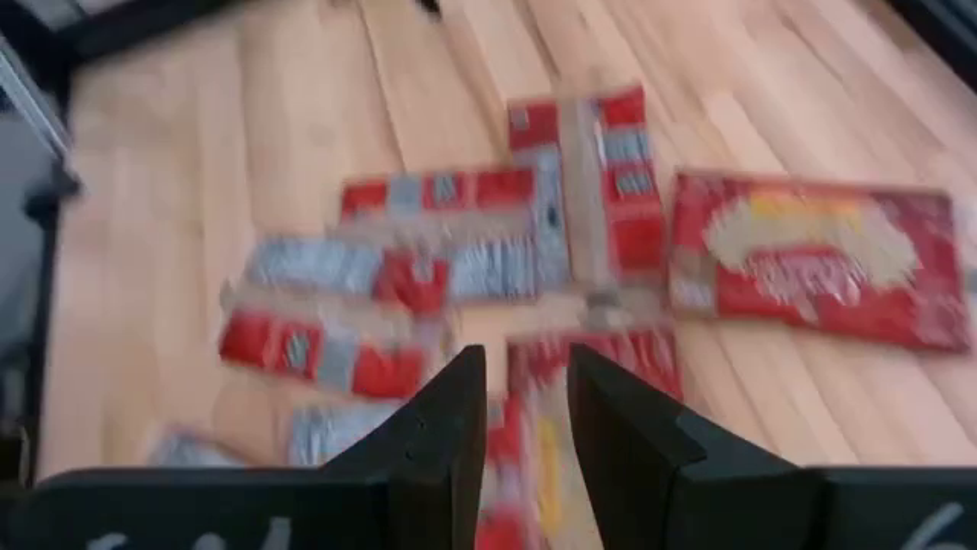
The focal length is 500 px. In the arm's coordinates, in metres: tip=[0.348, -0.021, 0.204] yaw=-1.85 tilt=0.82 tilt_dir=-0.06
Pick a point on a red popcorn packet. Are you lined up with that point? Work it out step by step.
Red popcorn packet: at (826, 257)
Going straight down, the gripper lands at: (580, 453)
Gap right in the image ≈ 0.158 m
Gap up in the image ≈ 0.110 m
Image right, in the arm's axes = (cos(yaw), sin(yaw)) = (cos(-1.85), sin(-1.85)) = (-0.276, -0.961)
Image up, in the arm's axes = (-sin(yaw), cos(yaw)) = (0.961, -0.276)
Move = gap right × image right + gap up × image up = 0.158 × (-0.276, -0.961) + 0.110 × (0.961, -0.276) = (0.062, -0.182) m
New position = tip + move = (0.348, -0.021) + (0.062, -0.182) = (0.410, -0.203) m
Length of the move = √(0.062² + (-0.182)²) = 0.192 m
Lined up (within 0.02 m)? 0.192 ≥ 0.02, so no
